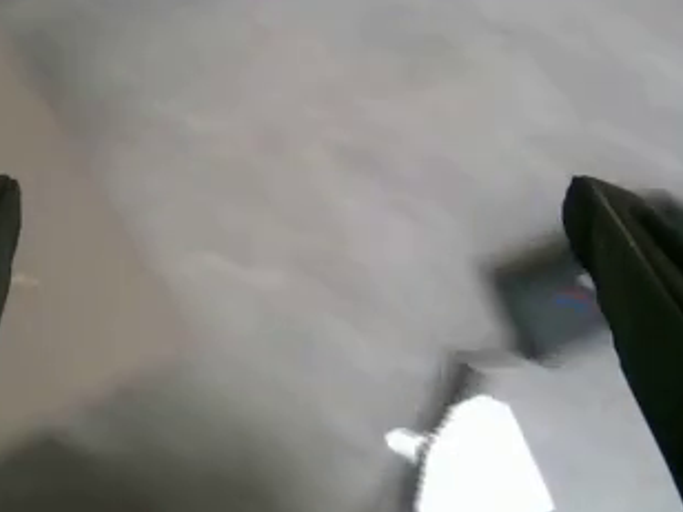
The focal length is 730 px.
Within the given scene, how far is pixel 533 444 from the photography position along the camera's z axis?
2.579 feet

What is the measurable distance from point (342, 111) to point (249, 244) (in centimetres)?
17.4

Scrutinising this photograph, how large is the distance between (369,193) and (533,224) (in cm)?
17.3

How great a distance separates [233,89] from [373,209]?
0.20 meters

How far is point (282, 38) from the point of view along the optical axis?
0.77m

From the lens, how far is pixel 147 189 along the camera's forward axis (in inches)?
29.51

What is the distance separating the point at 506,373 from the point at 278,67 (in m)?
0.40

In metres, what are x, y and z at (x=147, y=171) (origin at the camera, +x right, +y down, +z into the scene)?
(-0.207, -0.090, 0.751)

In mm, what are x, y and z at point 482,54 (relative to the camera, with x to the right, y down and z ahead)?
(150, -219, 799)

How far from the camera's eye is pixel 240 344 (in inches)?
29.58

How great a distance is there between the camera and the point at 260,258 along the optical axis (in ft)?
2.49

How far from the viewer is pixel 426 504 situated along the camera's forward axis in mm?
770

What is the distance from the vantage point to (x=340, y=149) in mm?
774

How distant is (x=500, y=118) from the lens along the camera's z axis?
791 mm

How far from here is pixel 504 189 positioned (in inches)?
30.99

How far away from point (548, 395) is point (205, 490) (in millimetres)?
366

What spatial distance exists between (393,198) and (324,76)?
0.494 ft

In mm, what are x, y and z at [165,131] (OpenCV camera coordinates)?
(-189, -133, 755)
